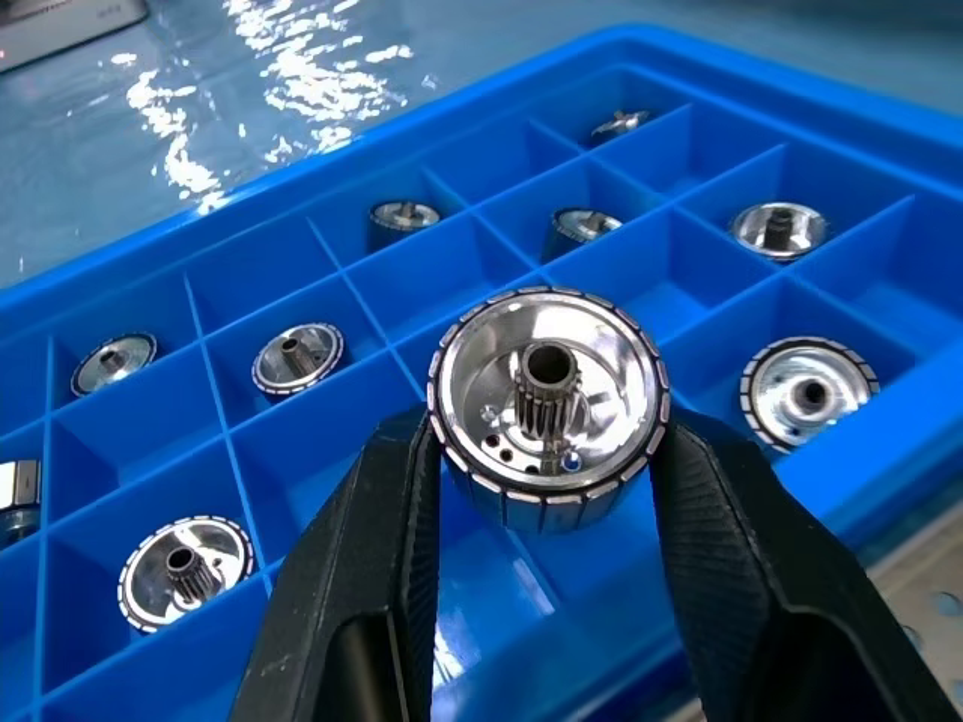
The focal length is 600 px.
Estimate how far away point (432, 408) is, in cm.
9.1
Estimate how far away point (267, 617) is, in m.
0.061
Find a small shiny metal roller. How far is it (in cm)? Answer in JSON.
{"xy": [804, 382], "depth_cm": 15.6}
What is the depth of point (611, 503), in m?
0.087
